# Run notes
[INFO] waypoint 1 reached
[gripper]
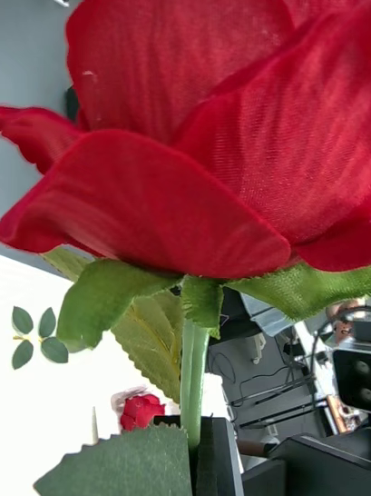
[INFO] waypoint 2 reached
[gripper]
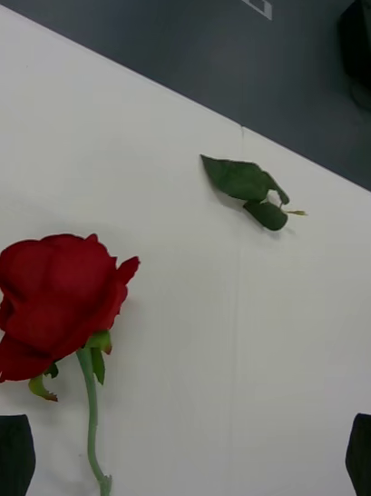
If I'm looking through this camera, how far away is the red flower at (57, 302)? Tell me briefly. That's 18.1 cm.
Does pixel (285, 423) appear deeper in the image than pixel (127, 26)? Nope
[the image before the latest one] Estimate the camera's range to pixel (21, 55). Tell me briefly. Its depth is about 243.4 cm.
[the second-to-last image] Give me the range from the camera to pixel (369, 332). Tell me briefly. That's 22.2 cm.
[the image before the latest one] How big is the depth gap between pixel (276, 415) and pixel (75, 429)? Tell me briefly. 243.6 cm behind.
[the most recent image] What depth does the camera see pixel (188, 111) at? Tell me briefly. Pixel (188, 111) sits about 36.5 cm away.
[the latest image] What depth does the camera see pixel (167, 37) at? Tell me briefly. I'd estimate 151.6 cm.
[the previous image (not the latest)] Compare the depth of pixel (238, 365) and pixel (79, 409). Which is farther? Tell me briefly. That would be pixel (238, 365).
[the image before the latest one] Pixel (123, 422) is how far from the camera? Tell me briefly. Approximately 57.3 cm.
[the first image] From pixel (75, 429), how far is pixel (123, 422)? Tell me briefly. 8.1 cm
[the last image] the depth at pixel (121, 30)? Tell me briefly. I'd estimate 137.9 cm.
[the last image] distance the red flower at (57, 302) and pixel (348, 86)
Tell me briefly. Approximately 252.0 cm.
